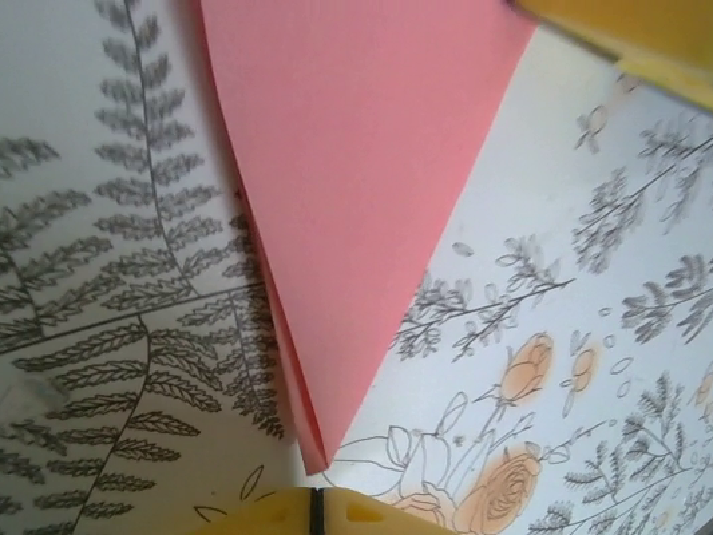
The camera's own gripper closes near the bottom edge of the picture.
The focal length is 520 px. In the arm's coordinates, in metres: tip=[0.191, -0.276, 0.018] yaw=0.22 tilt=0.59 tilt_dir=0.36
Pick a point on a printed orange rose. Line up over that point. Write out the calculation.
Printed orange rose: at (526, 373)
Going straight down, the gripper lands at: (298, 493)
Offset right in the picture ≈ 0.066 m
Offset up in the picture ≈ 0.006 m
Picture right, in the arm's axes = (cos(yaw), sin(yaw)) = (cos(0.22), sin(0.22)) = (0.976, 0.218)
Picture up, in the arm's axes = (-sin(yaw), cos(yaw)) = (-0.218, 0.976)
Move = offset right × picture right + offset up × picture up = 0.066 × (0.976, 0.218) + 0.006 × (-0.218, 0.976) = (0.063, 0.020) m
New position = tip + move = (0.191, -0.276) + (0.063, 0.020) = (0.254, -0.256) m
Distance to move = √(0.063² + 0.020²) = 0.066 m
Already lined up (within 0.02 m)? 0.066 ≥ 0.02, so no
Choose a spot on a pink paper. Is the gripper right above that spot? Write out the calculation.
Pink paper: at (360, 103)
Going straight down, the gripper lands at: (298, 493)
Offset right in the picture ≈ 0.012 m
Offset up in the picture ≈ 0.068 m
Picture right, in the arm's axes = (cos(yaw), sin(yaw)) = (cos(0.22), sin(0.22)) = (0.976, 0.218)
Picture up, in the arm's axes = (-sin(yaw), cos(yaw)) = (-0.218, 0.976)
Move = offset right × picture right + offset up × picture up = 0.012 × (0.976, 0.218) + 0.068 × (-0.218, 0.976) = (-0.003, 0.069) m
New position = tip + move = (0.191, -0.276) + (-0.003, 0.069) = (0.188, -0.207) m
Distance to move = √((-0.003)² + 0.069²) = 0.069 m
Lined up (within 0.02 m)? 0.069 ≥ 0.02, so no
